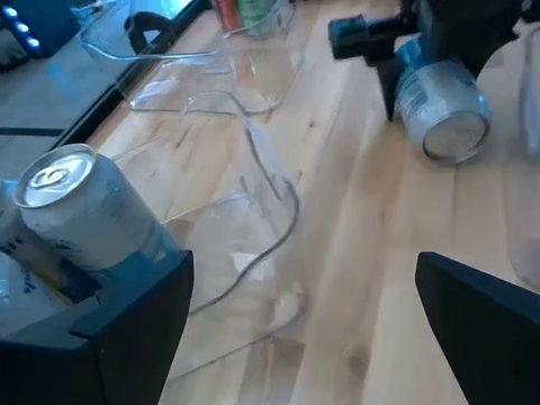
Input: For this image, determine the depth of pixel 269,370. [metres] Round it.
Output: 0.25 metres
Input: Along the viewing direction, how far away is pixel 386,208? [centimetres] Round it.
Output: 31 centimetres
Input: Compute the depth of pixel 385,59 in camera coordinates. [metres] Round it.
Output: 0.32 metres
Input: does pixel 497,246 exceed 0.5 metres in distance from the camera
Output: No
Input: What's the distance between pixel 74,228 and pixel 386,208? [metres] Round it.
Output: 0.24 metres
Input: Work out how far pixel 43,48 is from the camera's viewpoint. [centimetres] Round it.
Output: 339 centimetres
